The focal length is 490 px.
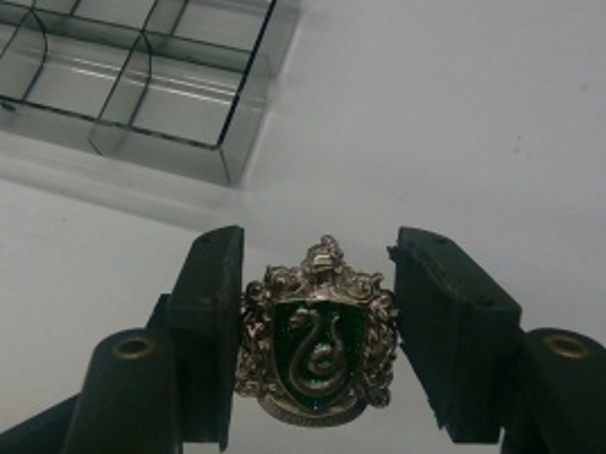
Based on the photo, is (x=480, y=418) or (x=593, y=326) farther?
(x=593, y=326)

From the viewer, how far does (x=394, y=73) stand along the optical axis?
0.245 m

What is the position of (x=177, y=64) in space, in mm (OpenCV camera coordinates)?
(-62, -80, 239)

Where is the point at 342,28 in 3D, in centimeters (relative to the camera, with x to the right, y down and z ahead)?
(2.0, -10.2, 25.5)

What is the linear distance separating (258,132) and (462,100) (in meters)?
0.098

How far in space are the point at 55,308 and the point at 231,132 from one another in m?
0.105

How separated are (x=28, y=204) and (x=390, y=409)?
0.593ft

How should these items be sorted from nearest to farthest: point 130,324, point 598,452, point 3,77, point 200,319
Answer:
point 598,452 → point 200,319 → point 130,324 → point 3,77

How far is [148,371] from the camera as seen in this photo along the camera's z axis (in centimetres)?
6.2

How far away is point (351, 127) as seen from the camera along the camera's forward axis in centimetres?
23.4

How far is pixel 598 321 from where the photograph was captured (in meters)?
0.202

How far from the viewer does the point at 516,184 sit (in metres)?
0.224

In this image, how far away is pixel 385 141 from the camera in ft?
0.758

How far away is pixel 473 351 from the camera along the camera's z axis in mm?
73

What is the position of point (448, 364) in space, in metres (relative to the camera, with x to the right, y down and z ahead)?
(0.022, 0.021, 0.077)

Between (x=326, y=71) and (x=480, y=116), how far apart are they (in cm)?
7.6

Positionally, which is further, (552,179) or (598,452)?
(552,179)

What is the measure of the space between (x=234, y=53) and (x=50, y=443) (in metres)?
0.197

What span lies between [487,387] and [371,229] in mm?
142

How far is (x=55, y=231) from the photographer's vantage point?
0.213 metres

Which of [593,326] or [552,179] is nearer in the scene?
[593,326]

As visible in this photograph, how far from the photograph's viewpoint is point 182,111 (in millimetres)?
232

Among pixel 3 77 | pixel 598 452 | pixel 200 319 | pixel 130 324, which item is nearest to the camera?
pixel 598 452
